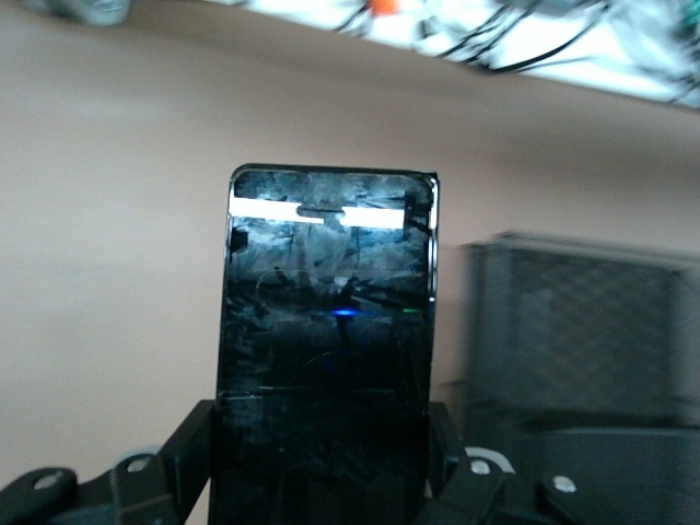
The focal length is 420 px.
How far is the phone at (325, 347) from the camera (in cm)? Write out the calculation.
Physical size ≈ 7.0 cm
Opposite edges: (220, 342), (431, 353)
Apparent size = sqrt((431 - 220)^2 + (353 - 342)^2) = 211 px
Distance from the camera = focal length * physical size / apparent size = 420 * 7.0 / 211 = 13.9 cm
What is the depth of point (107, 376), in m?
0.356
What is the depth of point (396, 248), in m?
0.140
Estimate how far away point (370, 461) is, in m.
0.137
